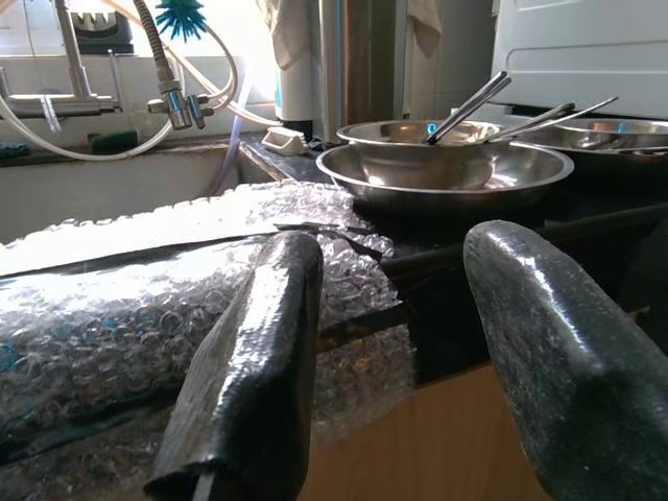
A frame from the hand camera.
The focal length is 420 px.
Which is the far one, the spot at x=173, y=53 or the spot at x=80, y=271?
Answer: the spot at x=173, y=53
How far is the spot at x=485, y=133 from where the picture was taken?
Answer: 35.0 centimeters
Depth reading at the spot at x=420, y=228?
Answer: 27.2 centimeters
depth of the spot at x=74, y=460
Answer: 17.9 centimeters
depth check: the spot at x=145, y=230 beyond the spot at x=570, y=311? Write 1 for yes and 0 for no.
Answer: 1
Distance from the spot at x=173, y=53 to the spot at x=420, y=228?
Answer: 45.5 centimeters
